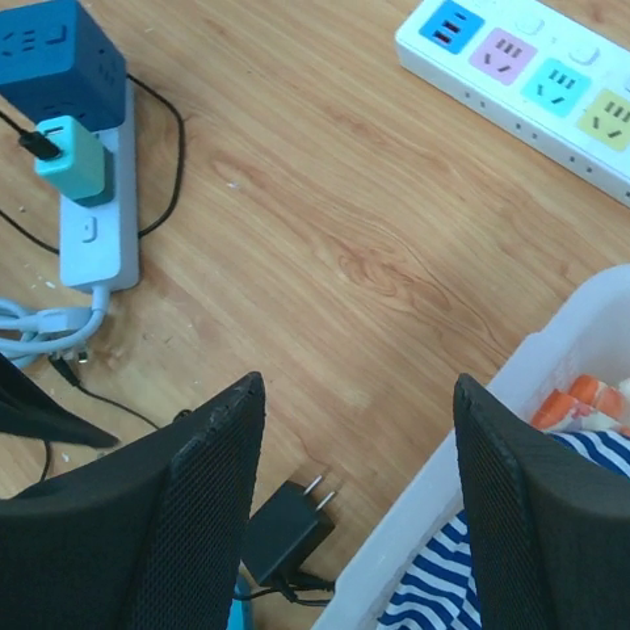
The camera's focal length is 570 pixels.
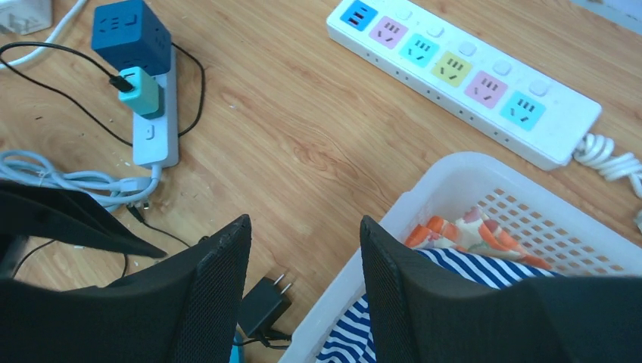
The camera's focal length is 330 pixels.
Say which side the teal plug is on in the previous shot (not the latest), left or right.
left
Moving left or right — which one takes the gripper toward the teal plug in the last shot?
left
